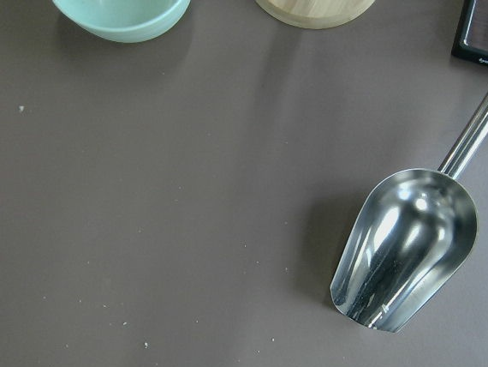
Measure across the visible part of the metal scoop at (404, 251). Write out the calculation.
Physical size: about 20.3 cm
Opposite edges: (367, 326), (472, 116)
Size in the image = sqrt((472 - 367)^2 + (326 - 116)^2) = 235 px
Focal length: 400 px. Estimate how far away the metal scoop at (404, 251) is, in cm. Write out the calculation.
Distance from the camera = focal length * physical size / size in the image = 400 * 20.3 / 235 = 34.6 cm
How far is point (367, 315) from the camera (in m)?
0.347
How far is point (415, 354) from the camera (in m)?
0.356
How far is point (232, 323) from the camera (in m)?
0.357
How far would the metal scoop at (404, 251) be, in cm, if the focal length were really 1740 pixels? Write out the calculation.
Distance from the camera = focal length * physical size / size in the image = 1740 * 20.3 / 235 = 150.3 cm
